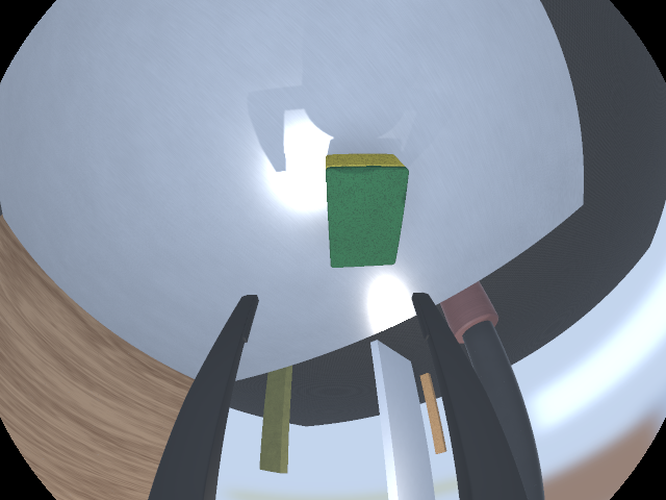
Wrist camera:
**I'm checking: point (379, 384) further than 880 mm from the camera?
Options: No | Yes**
Yes

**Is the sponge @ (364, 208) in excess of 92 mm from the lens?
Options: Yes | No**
Yes

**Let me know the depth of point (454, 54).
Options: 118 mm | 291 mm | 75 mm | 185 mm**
118 mm

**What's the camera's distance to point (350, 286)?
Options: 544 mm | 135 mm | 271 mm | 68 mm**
271 mm

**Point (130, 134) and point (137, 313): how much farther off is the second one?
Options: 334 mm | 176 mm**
176 mm

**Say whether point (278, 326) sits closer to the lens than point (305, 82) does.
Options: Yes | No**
No

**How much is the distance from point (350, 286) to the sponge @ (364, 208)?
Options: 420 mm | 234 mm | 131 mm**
131 mm

